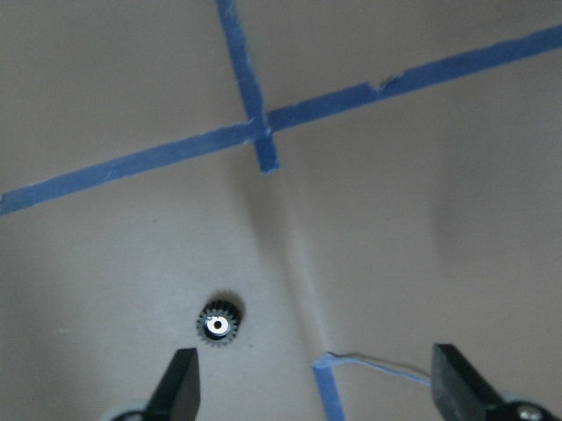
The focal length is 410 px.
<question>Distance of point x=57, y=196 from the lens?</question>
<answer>20.5 cm</answer>
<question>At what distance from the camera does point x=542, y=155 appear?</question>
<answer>19.4 cm</answer>
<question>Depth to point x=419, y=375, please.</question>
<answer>21.7 cm</answer>
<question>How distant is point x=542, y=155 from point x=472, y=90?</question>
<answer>4.6 cm</answer>
